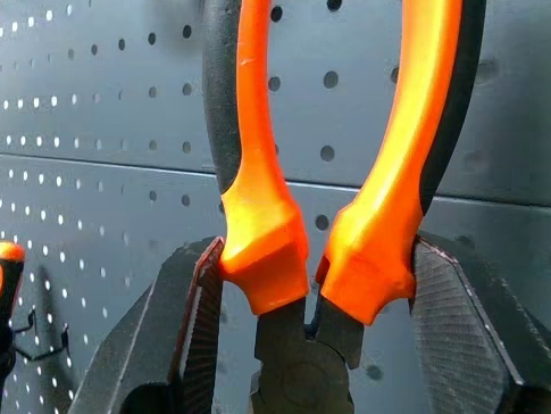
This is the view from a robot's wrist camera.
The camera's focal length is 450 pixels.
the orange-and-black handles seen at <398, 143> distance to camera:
8.5 cm
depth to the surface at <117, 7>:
23.6 cm
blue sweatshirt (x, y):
not in this picture
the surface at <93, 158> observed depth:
26.7 cm
